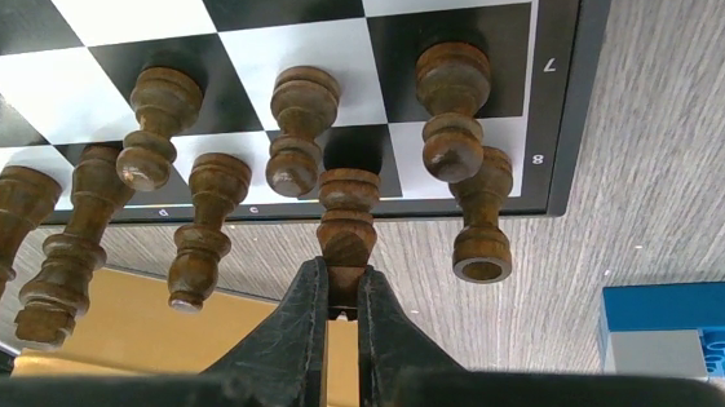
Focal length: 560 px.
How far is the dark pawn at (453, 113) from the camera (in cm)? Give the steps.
Real size ≈ 2.9 cm
Edge pixels: (453, 43), (453, 181)
Size in pixels = 181 − 43 = 138 px
Distance = focal length × real size ÷ size in pixels = 560 × 2.9 ÷ 138 = 11.8 cm
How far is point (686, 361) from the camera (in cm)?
20.9
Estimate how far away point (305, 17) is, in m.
0.112
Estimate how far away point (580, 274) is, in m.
0.226
